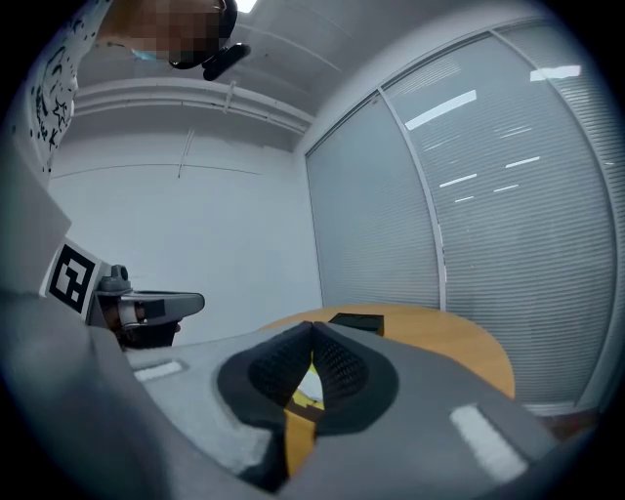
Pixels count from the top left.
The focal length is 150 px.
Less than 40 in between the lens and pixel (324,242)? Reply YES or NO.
NO
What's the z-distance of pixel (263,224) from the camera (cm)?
150.9 cm
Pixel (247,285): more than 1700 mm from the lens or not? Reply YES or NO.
NO
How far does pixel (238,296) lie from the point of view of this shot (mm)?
1250 mm
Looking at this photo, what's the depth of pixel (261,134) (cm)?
167.2 cm
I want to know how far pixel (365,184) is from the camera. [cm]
105.4 cm
